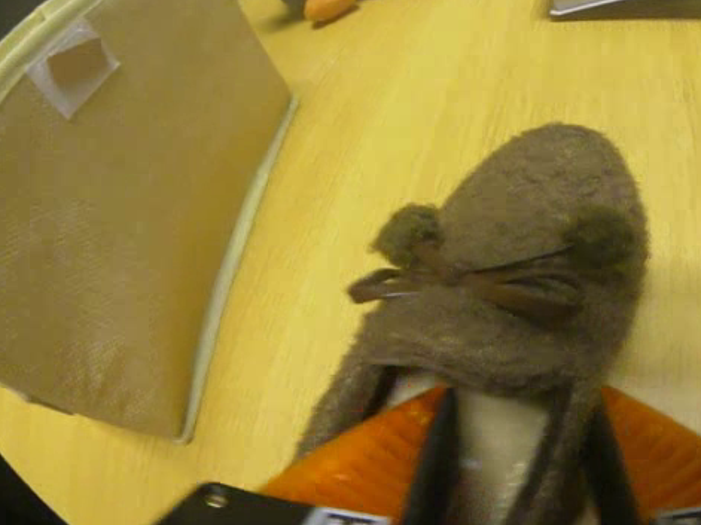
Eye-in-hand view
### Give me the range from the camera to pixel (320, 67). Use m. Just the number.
0.374

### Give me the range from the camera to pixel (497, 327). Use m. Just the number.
0.129

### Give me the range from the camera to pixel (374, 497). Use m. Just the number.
0.093

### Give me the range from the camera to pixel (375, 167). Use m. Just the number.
0.287

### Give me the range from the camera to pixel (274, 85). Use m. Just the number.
0.325

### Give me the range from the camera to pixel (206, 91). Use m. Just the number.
0.259

